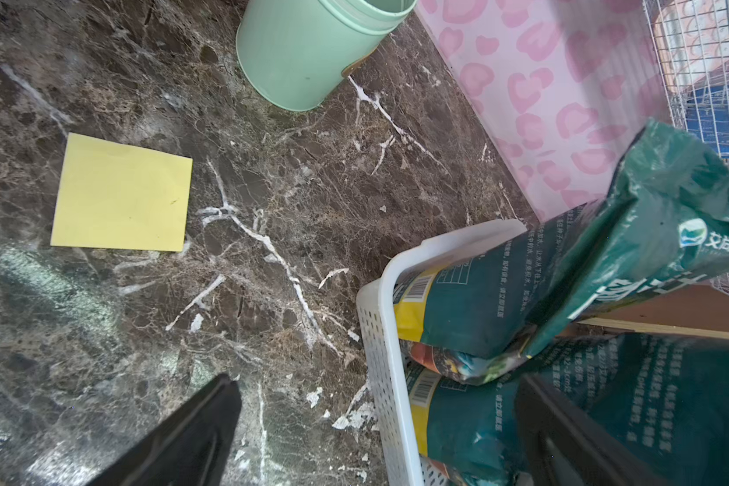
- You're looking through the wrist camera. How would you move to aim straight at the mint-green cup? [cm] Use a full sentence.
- The in-plane displacement between the gripper axis and the mint-green cup amounts to 4.6 centimetres to the left and 11.3 centimetres up.
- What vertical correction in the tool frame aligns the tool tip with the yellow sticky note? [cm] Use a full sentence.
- In gripper coordinates, the vertical delta from the gripper's pointing axis to the yellow sticky note is 0.2 centimetres up.
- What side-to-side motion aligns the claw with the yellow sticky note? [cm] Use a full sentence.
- The horizontal offset in the image from the tool tip to the yellow sticky note is 19.9 centimetres to the left.
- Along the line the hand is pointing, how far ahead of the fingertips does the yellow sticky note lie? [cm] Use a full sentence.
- The along-axis distance from the fingertips to the yellow sticky note works out to 15.3 centimetres.
